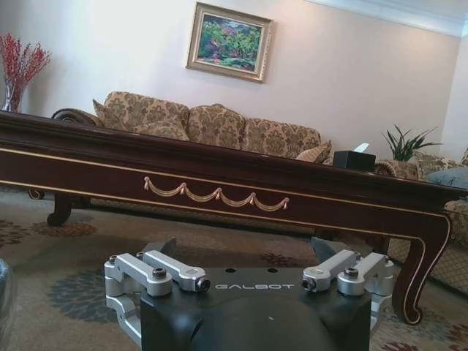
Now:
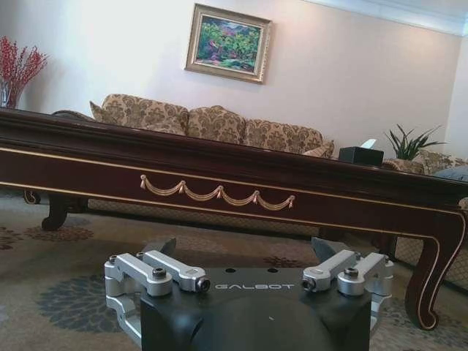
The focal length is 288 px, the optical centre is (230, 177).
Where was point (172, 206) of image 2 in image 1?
[173, 206]
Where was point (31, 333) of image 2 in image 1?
[44, 322]
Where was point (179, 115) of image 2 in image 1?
[180, 114]
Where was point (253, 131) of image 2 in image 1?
[252, 130]
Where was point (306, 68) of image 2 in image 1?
[305, 67]
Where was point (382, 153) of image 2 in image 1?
[374, 157]
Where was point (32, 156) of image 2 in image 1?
[43, 158]
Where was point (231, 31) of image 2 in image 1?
[232, 30]
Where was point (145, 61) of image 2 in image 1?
[146, 58]
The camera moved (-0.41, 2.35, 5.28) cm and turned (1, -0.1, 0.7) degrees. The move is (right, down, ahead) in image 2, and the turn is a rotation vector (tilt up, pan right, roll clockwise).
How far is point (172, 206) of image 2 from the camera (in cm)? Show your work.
In image 1: (173, 206)
Lens distortion: small
Corrected for the turn = (173, 206) rotated by (-1, 0.1, -0.7) degrees = (174, 212)
Parallax in y = 212 - 206 = 6 px, too small to triangulate
Estimated depth ~ 82.1 cm
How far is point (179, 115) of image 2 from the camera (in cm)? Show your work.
In image 1: (180, 114)
Lens distortion: small
Corrected for the turn = (180, 114) rotated by (-1, 0.1, -0.7) degrees = (180, 120)
Parallax in y = 120 - 115 = 5 px, too small to triangulate
Estimated depth ~ 254.7 cm
